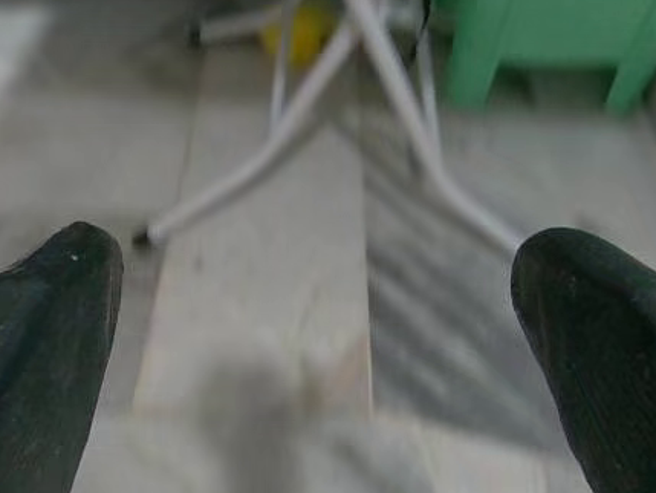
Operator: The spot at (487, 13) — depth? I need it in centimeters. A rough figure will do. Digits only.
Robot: 97
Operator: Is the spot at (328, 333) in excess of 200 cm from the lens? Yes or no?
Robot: no
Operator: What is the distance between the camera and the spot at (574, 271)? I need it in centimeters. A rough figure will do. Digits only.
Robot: 9
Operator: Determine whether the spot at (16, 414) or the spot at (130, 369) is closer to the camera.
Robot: spot at (16, 414)
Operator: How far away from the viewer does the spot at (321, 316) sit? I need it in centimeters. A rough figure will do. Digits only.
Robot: 85
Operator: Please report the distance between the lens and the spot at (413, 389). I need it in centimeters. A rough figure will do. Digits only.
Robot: 80
